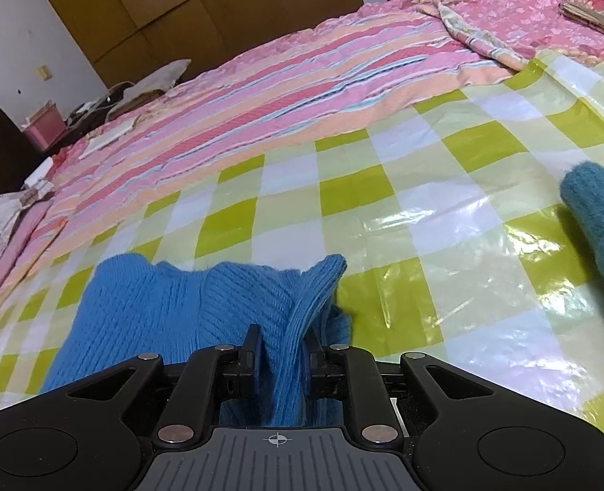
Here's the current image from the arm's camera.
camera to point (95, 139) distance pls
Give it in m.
Point (95, 139) sits about 0.968 metres away.
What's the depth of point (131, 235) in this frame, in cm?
Roughly 37.1 centimetres.
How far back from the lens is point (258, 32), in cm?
Roughly 172.2 centimetres.
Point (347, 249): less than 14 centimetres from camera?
no
